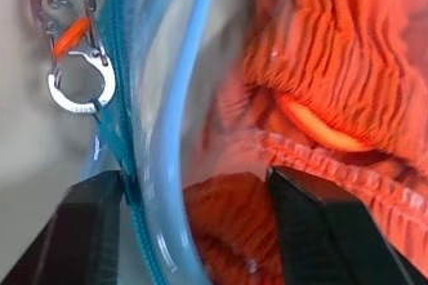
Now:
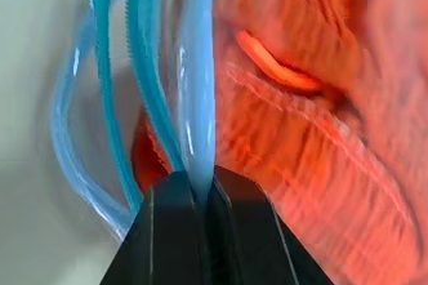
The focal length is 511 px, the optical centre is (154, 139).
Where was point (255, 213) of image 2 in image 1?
on the gripper
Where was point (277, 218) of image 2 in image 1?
on the gripper
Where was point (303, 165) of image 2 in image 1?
out of view
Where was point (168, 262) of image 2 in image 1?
on the gripper
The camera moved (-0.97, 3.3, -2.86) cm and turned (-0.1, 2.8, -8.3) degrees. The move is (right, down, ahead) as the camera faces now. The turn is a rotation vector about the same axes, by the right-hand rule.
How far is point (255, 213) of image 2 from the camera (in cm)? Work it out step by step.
In image 1: it moves with the camera, so can't triangulate
Estimated depth ≈ 7.4 cm
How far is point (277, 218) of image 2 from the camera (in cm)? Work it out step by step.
In image 1: it moves with the camera, so can't triangulate
Estimated depth ≈ 7.3 cm
